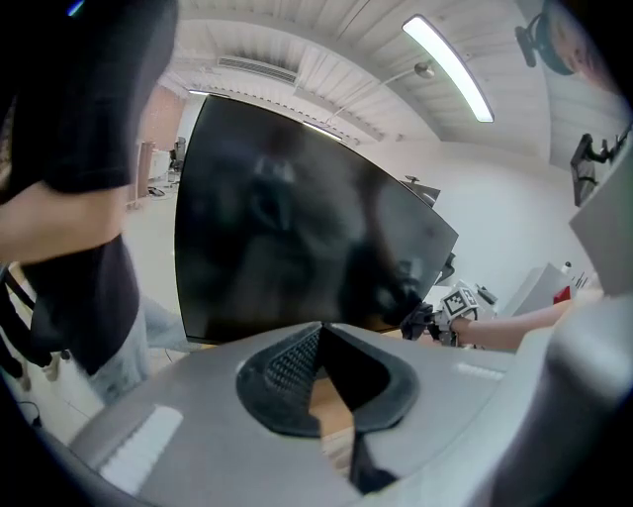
How far away from the viewer does the point at <381, 124> sit?
Options: 2.51 m | 1.20 m | 5.27 m
2.51 m
How far does the point at <335, 124> lie from the point of view of this shot?
Options: 7.15 m | 3.42 m
3.42 m
Identify the one closer to the camera: the point at <351, 124> or the point at <440, 209>.
Options: the point at <440, 209> | the point at <351, 124>
the point at <440, 209>
is the point at <196, 285> nearer to camera compared to the point at <390, 154>
Options: Yes | No
Yes
Camera distance of the point at <447, 192>?
Options: 1.62 m | 0.94 m
1.62 m
If you stretched a string from the point at <447, 192> straight to the point at <196, 285>, how long would it be?
Options: 19.14 m | 5.04 m | 2.59 m | 9.83 m
2.59 m
